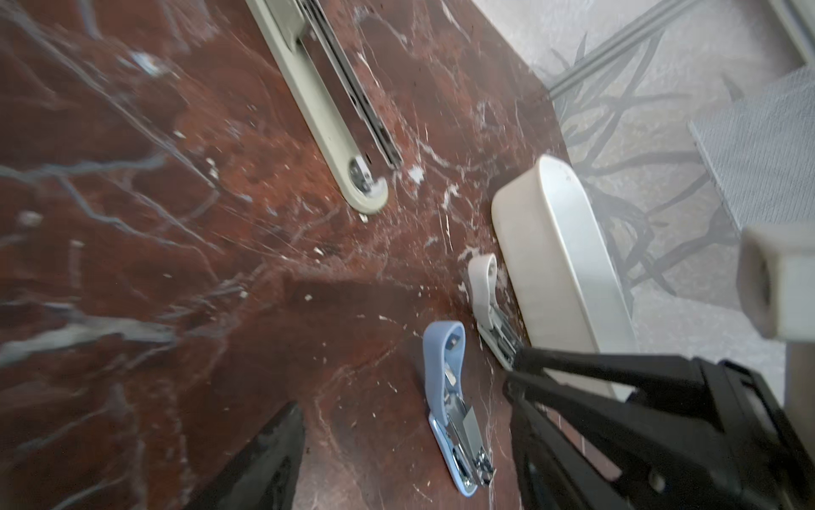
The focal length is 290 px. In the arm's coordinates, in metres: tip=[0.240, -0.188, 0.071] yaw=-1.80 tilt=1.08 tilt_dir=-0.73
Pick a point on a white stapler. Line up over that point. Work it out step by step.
White stapler: at (485, 300)
Spot straight below the gripper: (311, 411)
Error right in the image ≈ 0.115 m
Error up in the image ≈ 0.065 m
Image right, in the arm's axes = (cos(yaw), sin(yaw)) = (cos(-1.80), sin(-1.80)) = (-0.227, -0.974)
Image up, in the arm's axes = (-sin(yaw), cos(yaw)) = (0.974, -0.227)
Move = error right × image right + error up × image up = 0.115 × (-0.227, -0.974) + 0.065 × (0.974, -0.227) = (0.037, -0.127) m
Target = tip + move = (0.240, -0.188) + (0.037, -0.127) = (0.277, -0.315) m
Length of the move = √(0.037² + (-0.127)²) = 0.132 m
Already lined up (within 0.02 m)? 0.132 ≥ 0.02, so no
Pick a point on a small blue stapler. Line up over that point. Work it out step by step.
Small blue stapler: at (445, 398)
Spot straight below the gripper: (311, 411)
Error right in the image ≈ 0.073 m
Error up in the image ≈ 0.004 m
Image right, in the arm's axes = (cos(yaw), sin(yaw)) = (cos(-1.80), sin(-1.80)) = (-0.227, -0.974)
Image up, in the arm's axes = (-sin(yaw), cos(yaw)) = (0.974, -0.227)
Move = error right × image right + error up × image up = 0.073 × (-0.227, -0.974) + 0.004 × (0.974, -0.227) = (-0.013, -0.072) m
Target = tip + move = (0.240, -0.188) + (-0.013, -0.072) = (0.227, -0.260) m
Length of the move = √((-0.013)² + (-0.072)²) = 0.073 m
Already lined up (within 0.02 m)? 0.073 ≥ 0.02, so no
